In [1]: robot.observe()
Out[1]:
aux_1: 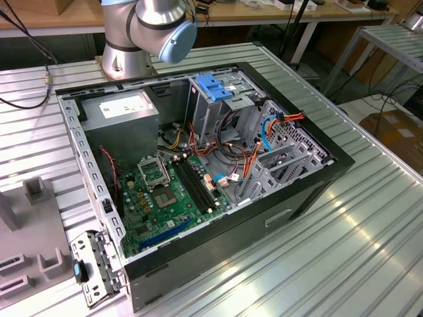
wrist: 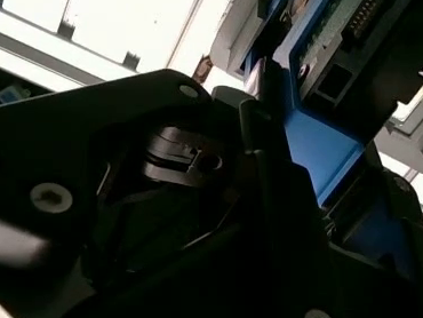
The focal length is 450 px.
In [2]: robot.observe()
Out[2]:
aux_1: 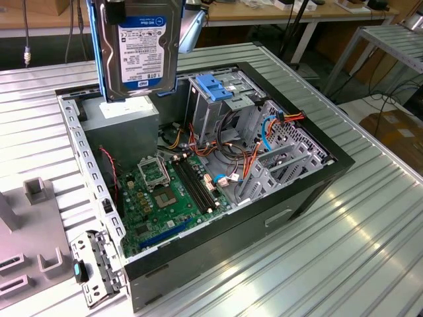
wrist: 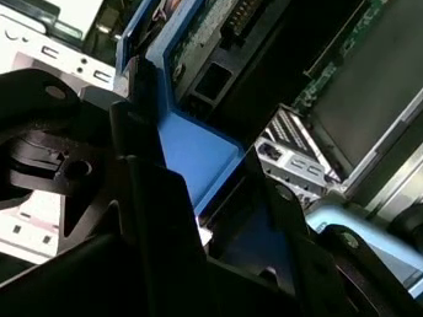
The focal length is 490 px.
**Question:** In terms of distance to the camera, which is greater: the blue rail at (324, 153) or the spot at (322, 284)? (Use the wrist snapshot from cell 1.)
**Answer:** The blue rail at (324, 153).

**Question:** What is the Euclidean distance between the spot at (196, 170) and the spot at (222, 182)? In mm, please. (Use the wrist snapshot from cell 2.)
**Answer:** Estimated: 8 mm.

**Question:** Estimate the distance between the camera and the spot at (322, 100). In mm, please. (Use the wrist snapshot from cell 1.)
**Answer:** Around 119 mm.

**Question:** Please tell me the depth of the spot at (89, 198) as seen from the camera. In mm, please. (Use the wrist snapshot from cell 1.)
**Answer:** It's roughly 74 mm from the lens.

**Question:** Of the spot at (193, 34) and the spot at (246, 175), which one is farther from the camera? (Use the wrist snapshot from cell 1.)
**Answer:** I'd go with the spot at (193, 34).

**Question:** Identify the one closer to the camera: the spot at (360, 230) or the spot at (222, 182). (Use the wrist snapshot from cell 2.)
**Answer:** Closer: the spot at (222, 182)

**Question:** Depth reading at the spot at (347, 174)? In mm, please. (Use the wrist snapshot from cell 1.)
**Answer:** Close to 130 mm.

